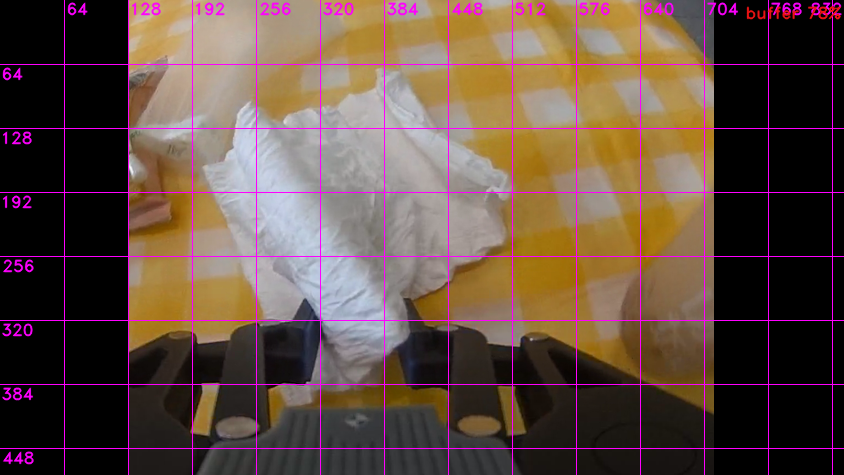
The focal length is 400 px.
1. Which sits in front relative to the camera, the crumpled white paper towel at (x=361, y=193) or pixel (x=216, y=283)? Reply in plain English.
The crumpled white paper towel at (x=361, y=193) is closer.
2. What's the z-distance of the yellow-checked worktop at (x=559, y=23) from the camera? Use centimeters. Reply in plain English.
Estimated at 22.6 centimeters.
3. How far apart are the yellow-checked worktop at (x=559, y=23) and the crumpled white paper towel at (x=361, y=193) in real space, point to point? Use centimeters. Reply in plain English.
It's about 18.4 centimeters.
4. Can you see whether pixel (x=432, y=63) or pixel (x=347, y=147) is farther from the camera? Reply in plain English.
That would be pixel (x=432, y=63).
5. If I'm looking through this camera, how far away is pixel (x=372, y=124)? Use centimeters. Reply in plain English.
Approximately 16.2 centimeters.
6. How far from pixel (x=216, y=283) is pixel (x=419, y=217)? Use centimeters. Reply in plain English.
Looks like 9.7 centimeters.
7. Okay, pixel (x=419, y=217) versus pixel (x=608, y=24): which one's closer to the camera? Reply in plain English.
Closer: pixel (x=419, y=217)
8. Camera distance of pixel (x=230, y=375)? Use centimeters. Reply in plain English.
I'd say 6.9 centimeters.
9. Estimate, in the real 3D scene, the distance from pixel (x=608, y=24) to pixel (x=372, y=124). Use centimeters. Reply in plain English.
~18.3 centimeters
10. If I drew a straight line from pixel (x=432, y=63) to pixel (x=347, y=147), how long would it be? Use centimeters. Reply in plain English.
~10.2 centimeters
